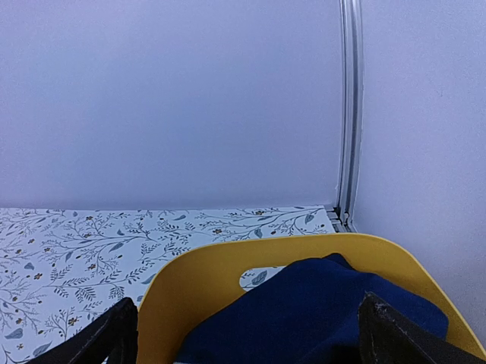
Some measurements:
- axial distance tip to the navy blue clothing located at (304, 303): 2 in
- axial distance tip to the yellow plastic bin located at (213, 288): 4 in
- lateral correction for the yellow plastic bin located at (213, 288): left
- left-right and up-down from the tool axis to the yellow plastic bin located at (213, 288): 1 in to the left / 4 in down
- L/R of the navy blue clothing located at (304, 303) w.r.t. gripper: right
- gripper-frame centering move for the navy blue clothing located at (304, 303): 2 in to the right / 3 in down
